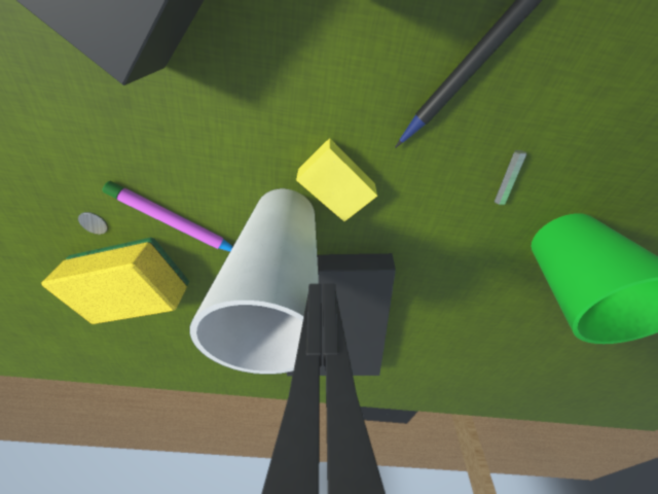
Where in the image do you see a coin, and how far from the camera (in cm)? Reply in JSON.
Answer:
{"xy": [93, 222], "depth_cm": 24.4}

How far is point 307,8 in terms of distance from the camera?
15.5 cm

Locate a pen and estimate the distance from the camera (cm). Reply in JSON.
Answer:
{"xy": [165, 215], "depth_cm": 23.0}

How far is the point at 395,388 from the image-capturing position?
431mm

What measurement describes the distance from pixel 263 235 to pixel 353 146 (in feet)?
0.28

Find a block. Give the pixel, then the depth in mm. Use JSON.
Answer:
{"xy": [336, 180], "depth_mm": 199}

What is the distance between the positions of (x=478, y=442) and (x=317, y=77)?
2.11 metres

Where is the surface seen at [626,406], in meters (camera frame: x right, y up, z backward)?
(0.457, -0.244, -0.457)

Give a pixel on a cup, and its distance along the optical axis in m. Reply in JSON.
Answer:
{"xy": [262, 279], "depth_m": 0.141}

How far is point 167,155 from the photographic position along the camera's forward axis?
208mm

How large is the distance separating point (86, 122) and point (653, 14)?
1.083 ft

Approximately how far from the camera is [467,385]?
422 mm

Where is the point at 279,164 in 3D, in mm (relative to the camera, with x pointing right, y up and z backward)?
(-35, 58, -210)

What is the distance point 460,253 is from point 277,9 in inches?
8.66

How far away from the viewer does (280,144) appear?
0.20 m

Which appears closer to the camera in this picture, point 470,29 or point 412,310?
point 470,29

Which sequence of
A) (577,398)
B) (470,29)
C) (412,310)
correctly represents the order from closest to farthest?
(470,29) → (412,310) → (577,398)

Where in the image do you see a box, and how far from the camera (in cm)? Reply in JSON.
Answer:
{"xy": [360, 305], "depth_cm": 27.6}

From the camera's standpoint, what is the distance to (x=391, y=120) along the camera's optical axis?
0.19 metres

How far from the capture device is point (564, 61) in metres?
0.17

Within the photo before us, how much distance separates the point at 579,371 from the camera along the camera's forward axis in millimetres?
391

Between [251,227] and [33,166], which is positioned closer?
[251,227]
